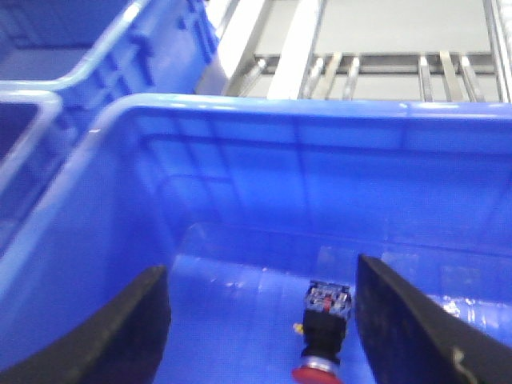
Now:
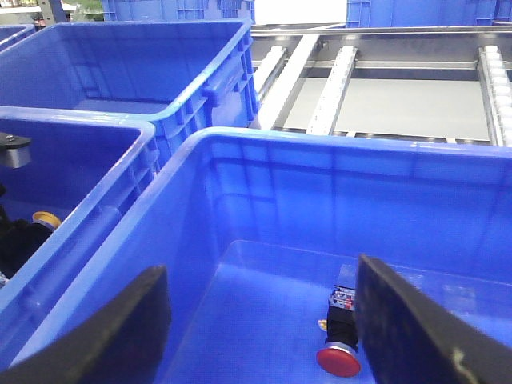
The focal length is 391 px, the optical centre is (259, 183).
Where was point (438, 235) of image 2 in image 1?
[436, 212]
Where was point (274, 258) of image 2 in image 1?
[241, 242]
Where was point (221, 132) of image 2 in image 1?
[146, 102]
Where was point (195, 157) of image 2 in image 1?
[115, 140]
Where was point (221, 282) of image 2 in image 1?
[179, 280]
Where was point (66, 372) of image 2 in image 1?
on the gripper
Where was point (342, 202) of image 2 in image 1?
[314, 180]
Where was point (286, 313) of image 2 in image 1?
[257, 312]
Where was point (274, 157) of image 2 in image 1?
[221, 131]
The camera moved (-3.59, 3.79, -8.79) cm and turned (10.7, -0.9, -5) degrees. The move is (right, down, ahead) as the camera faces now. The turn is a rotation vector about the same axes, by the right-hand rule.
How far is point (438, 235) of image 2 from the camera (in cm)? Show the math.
Same point in image 1: (436, 212)
Lens distortion: small
Without the rotation = (436, 212) rotated by (-10.7, 0.9, 5) degrees = (443, 304)
Shift in y = 304 - 235 = 69 px
Pixels from centre = 304 - 183 = 121 px
Depth = (focal length × move down - pixels from centre × move ahead) / shift = (391 × 3.79 - 121 × (-8.79)) / 69 = (1481.89 - (-1063.59)) / 69 = 2545.48 / 69 = 36.9 cm
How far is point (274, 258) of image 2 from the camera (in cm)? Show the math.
Same point in image 1: (241, 242)
Lens distortion: small
Without the rotation = (241, 242) rotated by (-10.7, 0.9, 5) degrees = (238, 318)
Shift in y = 318 - 258 = 60 px
Pixels from centre = 318 - 183 = 135 px
Depth = (focal length × move down - pixels from centre × move ahead) / shift = (391 × 3.79 - 135 × (-8.79)) / 60 = (1481.89 - (-1186.65)) / 60 = 2668.54 / 60 = 44.5 cm
